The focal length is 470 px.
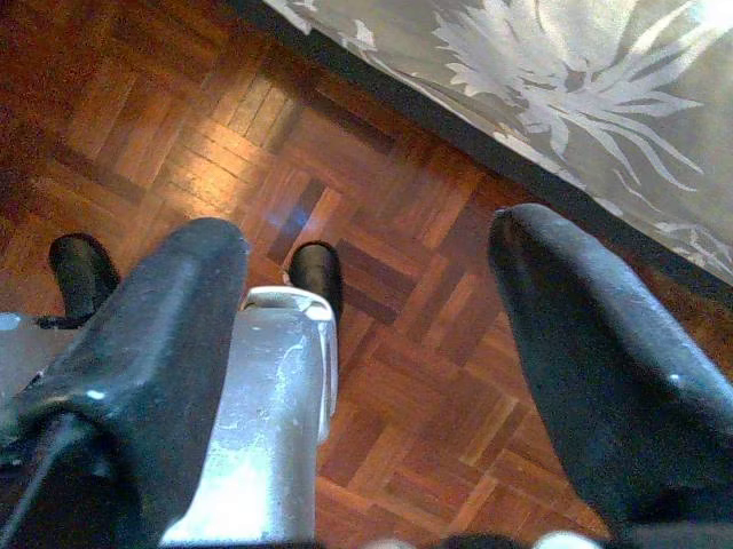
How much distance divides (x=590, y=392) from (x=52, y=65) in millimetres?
737

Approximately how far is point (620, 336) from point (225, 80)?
644 millimetres

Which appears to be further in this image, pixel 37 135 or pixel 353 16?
pixel 37 135

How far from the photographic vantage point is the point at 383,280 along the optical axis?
0.670 m

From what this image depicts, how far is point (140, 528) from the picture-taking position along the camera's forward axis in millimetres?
61

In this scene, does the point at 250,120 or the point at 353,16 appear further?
the point at 250,120

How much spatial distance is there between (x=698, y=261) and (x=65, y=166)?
0.769m

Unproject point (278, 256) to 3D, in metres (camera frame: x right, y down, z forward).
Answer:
(-0.123, -0.019, 0.652)

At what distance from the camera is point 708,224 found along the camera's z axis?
0.383 meters

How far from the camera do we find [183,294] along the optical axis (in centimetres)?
6.6

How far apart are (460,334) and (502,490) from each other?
0.273 meters

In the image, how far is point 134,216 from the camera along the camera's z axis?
0.627 m

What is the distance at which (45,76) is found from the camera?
1.936 feet

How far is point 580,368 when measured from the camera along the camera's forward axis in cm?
6.8

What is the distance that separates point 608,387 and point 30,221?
0.741m

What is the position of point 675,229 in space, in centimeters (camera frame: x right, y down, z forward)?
(29.0, -3.8, 42.5)

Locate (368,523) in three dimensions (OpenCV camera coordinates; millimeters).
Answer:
(5, 404, 727)

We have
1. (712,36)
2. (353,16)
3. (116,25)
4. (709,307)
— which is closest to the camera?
(712,36)

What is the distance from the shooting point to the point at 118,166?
0.615 meters

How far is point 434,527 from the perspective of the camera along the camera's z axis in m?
0.737

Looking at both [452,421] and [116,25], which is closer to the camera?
[116,25]

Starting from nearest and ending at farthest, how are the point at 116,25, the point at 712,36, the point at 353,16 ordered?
the point at 712,36 < the point at 353,16 < the point at 116,25

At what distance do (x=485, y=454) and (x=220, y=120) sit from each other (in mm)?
635
